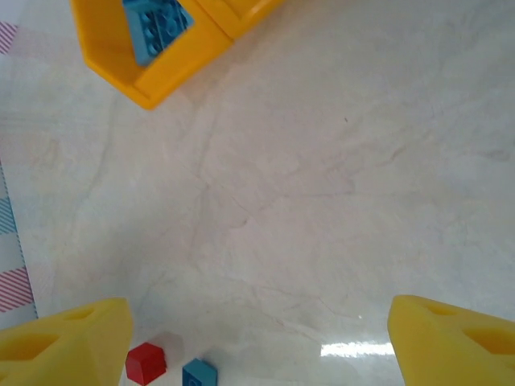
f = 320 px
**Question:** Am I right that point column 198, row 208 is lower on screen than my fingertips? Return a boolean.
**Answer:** False

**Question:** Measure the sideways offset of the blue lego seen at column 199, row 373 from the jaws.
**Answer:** Left: 2.2 in

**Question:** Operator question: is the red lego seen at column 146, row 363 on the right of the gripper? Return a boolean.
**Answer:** False

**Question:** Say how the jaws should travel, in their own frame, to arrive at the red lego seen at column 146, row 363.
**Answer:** Left: 5.0 in, down: 10.5 in, forward: 6.8 in

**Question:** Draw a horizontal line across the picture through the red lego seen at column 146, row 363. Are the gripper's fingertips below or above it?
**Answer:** Above

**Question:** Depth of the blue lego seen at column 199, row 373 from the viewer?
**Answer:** Approx. 12.4 in

